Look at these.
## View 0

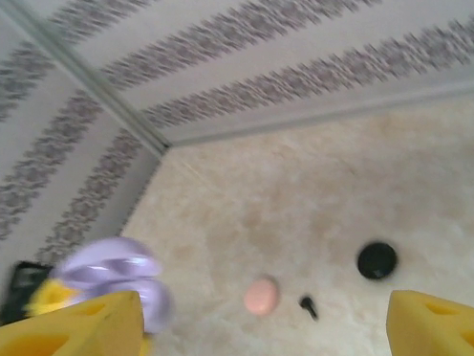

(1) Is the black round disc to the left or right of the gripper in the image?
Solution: Right.
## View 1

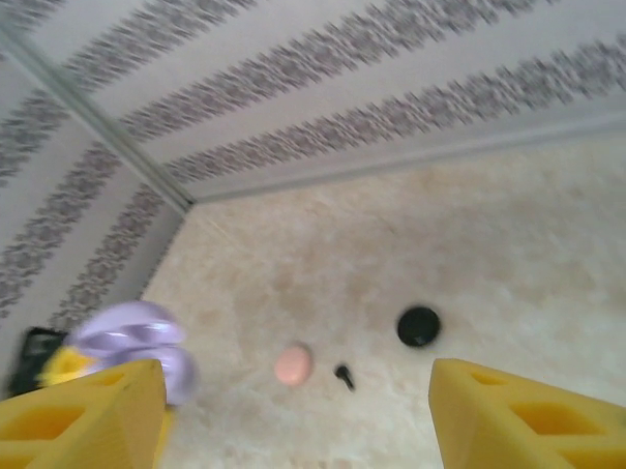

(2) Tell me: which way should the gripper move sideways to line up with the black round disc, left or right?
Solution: Right.
